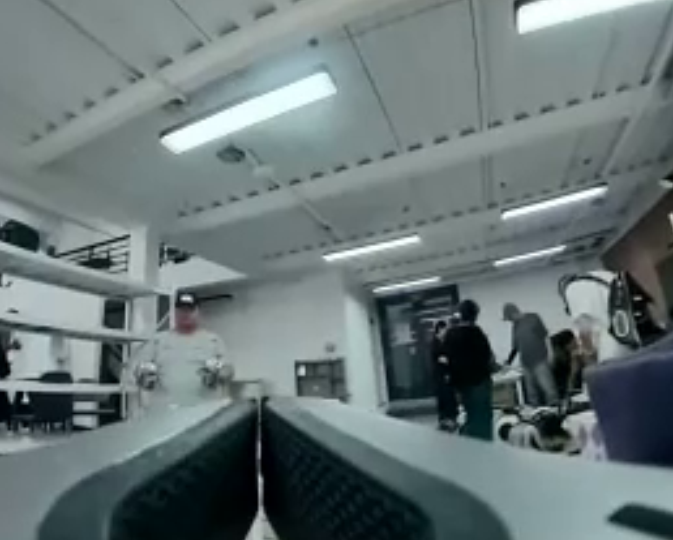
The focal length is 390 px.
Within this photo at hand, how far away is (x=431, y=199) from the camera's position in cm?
467.3

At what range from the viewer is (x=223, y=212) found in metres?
4.068

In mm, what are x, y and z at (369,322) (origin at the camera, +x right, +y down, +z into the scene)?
(602, 959, 7353)

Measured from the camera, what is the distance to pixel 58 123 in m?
2.300

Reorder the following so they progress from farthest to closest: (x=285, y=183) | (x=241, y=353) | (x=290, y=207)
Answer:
(x=241, y=353) > (x=290, y=207) > (x=285, y=183)

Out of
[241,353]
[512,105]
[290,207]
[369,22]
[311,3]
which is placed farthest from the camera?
[241,353]

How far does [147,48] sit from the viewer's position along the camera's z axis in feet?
6.004

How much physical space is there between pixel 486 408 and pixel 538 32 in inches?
124.20

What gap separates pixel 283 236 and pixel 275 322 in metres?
2.062

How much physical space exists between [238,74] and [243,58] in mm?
369

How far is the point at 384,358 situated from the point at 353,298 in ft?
4.862

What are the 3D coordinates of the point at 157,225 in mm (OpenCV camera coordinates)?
(-1979, -462, 4032)

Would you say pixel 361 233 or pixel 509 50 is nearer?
pixel 509 50

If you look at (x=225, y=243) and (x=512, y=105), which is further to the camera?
(x=225, y=243)

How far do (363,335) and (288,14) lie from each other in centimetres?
589.9

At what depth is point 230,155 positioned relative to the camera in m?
2.498

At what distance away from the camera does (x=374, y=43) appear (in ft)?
7.090

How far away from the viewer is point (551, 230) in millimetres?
6565

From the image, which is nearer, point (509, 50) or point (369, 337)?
point (509, 50)

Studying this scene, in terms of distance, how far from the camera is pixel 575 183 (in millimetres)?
4799

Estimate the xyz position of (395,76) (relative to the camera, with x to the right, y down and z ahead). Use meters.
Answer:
(0.442, -1.303, 2.506)

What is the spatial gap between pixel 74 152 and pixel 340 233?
138.88 inches

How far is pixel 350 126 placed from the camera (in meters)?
3.008
